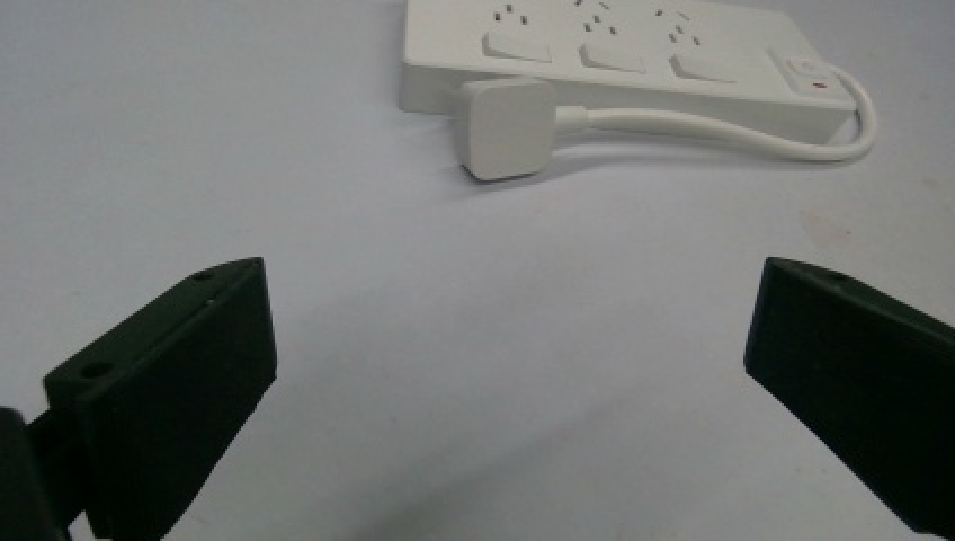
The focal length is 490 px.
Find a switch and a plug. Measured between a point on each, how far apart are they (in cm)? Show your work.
Switch: pixel (505, 46), depth: about 20.8 cm
Plug: pixel (505, 107), depth: about 17.7 cm
Gap across the image: about 3.6 cm
Depth gap = 20.8 - 17.7 = 3.1 cm
Distance = sqrt(gap across the image^2 + depth gap^2) = sqrt(3.6^2 + 3.1^2) = 4.8 cm
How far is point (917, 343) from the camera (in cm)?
6.3
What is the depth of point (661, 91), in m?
0.21
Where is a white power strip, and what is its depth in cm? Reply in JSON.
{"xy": [715, 61], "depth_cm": 22.8}
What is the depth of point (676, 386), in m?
0.16
